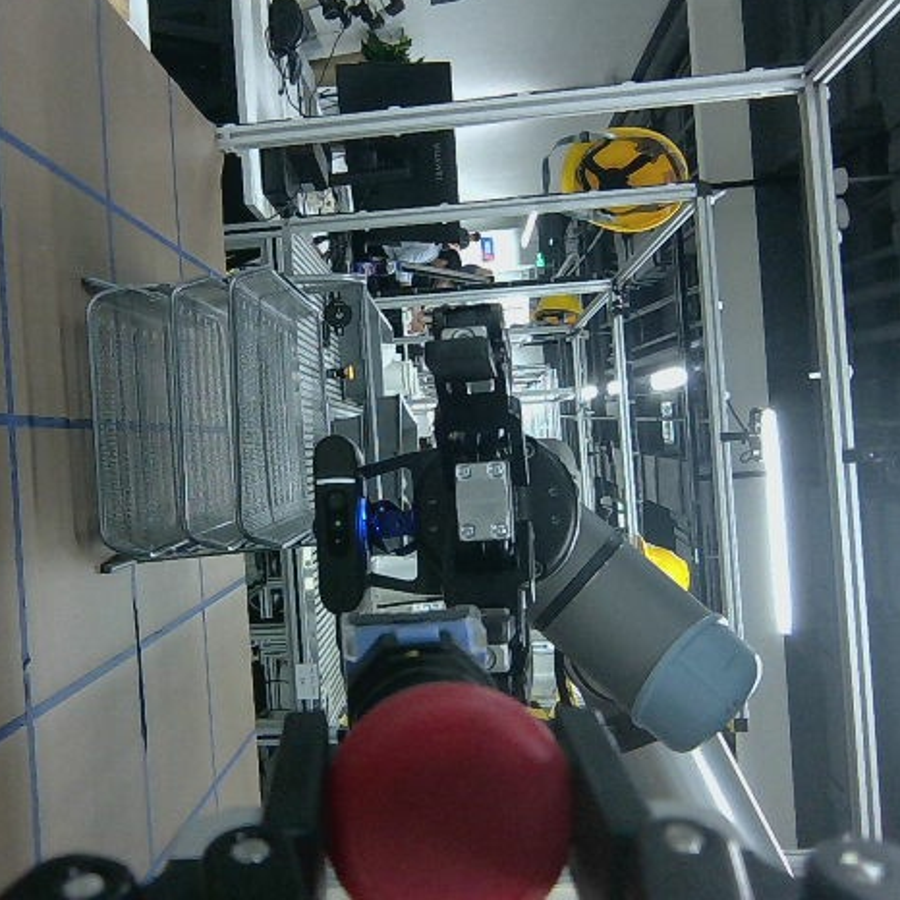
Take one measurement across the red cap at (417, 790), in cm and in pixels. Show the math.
True span ≈ 3.4 cm
Opposite edges: (329, 790), (570, 790)
Span in the image = 570 − 329 = 241 px
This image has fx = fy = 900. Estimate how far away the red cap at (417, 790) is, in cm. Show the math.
Depth = focal length × true span ÷ span in the image = 900 × 3.4 ÷ 241 = 12.7 cm
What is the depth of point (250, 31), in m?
2.07
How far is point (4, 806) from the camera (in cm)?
68.0
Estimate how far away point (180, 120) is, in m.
1.25
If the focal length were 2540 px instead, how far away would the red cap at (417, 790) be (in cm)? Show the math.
Depth = focal length × true span ÷ span in the image = 2540 × 3.4 ÷ 241 = 35.8 cm
